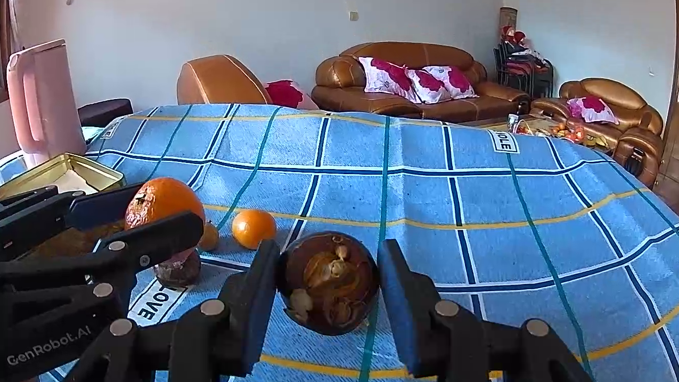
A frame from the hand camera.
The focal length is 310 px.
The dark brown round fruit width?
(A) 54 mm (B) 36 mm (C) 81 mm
(B)
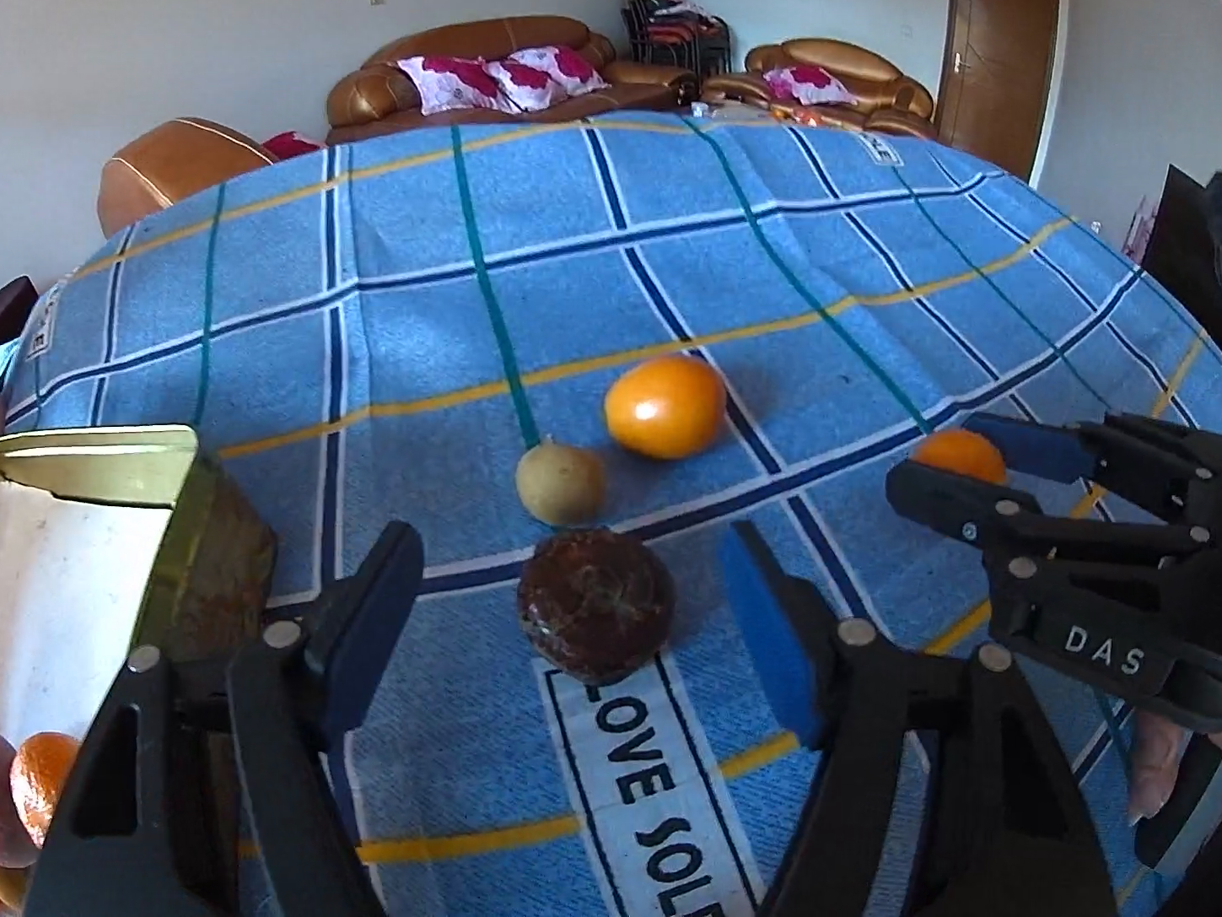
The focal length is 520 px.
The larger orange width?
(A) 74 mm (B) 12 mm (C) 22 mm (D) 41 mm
(D)
